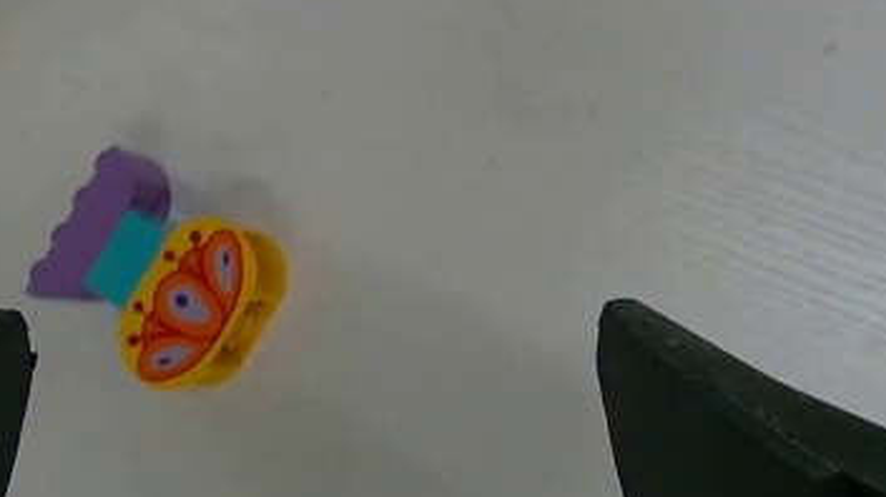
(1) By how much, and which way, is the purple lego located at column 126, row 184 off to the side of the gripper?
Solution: left: 73 millimetres
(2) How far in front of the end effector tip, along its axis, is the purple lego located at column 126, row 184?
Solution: 151 millimetres
